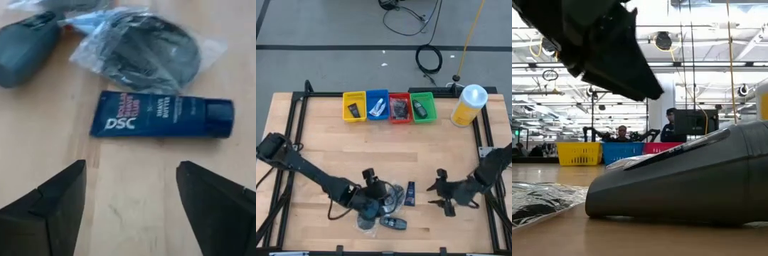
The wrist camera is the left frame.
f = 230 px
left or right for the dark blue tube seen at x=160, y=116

right

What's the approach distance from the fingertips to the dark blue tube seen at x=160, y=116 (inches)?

2.5 inches

